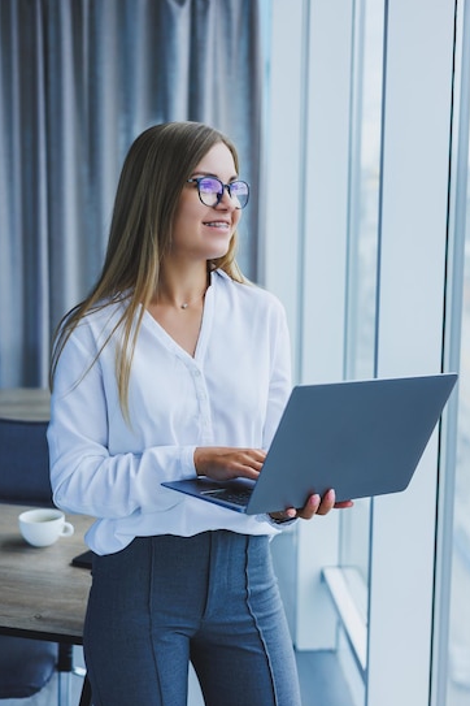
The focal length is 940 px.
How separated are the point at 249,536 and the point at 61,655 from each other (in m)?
0.76

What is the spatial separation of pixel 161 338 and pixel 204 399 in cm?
11

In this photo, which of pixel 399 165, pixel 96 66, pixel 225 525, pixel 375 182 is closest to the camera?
pixel 225 525

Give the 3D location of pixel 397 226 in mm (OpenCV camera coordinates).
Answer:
(324, -251, 1880)

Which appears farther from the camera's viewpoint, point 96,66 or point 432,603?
point 96,66

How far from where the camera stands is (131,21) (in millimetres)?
4439

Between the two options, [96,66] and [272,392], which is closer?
[272,392]

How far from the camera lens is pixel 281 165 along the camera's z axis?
13.0 feet

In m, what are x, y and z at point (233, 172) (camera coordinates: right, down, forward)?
(0.00, -0.28, 1.47)

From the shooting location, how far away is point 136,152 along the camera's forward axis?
57.6 inches

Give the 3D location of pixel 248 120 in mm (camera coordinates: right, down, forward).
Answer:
(65, -1109, 4512)

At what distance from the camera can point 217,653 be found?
139cm

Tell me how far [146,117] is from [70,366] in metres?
3.33

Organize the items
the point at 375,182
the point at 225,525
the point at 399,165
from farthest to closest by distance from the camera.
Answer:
1. the point at 375,182
2. the point at 399,165
3. the point at 225,525

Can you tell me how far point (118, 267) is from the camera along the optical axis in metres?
1.48

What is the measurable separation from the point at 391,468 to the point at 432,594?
0.77m

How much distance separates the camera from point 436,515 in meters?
1.97

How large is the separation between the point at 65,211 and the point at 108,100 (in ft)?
1.82

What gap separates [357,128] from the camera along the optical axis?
3086 millimetres

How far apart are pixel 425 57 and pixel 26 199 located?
9.98ft

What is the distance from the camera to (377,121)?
2.78 meters

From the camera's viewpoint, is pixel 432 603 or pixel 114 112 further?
pixel 114 112

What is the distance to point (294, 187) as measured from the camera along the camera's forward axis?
3938mm
